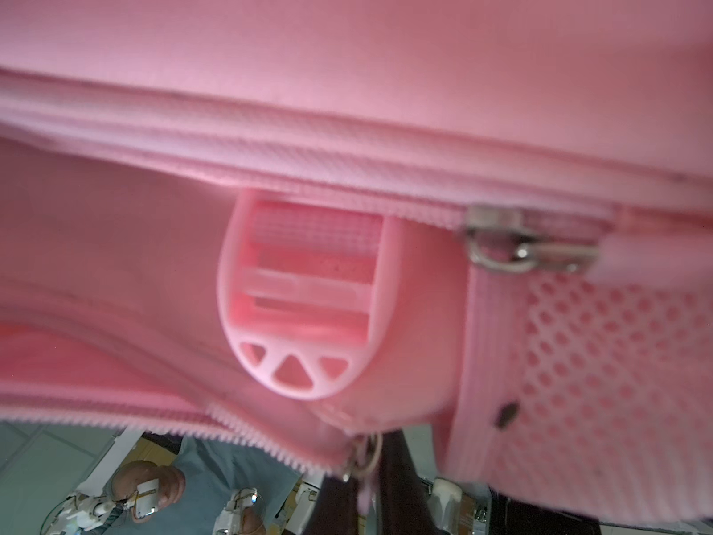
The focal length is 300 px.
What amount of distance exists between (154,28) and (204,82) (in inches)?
0.50

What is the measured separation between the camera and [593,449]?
81 millimetres

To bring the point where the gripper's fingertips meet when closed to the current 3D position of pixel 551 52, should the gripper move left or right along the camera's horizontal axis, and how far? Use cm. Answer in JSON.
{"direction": "right", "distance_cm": 2.6}

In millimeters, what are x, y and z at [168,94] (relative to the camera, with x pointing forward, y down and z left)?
(53, -28, 32)

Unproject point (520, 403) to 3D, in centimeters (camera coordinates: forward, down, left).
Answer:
(8.1, 3.5, -4.5)

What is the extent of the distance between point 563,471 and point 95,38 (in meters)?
0.144

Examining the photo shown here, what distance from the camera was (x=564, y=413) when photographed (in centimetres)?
8.0

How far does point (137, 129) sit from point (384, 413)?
0.079m

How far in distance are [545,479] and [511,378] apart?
0.036 m

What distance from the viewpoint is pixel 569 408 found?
0.079 meters

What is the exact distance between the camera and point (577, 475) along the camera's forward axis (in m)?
0.084

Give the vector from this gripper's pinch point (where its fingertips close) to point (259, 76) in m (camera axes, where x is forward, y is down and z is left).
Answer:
(-0.046, -0.079, 0.020)

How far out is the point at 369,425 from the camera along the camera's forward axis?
79 mm

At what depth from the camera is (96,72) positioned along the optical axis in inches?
2.13

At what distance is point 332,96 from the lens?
4.8 centimetres

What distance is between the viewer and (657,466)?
80mm

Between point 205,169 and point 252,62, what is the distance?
20mm

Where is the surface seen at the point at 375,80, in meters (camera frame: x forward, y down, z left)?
(0.047, -0.027, -0.003)

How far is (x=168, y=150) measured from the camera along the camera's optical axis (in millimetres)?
56

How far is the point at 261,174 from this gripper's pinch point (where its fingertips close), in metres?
0.080
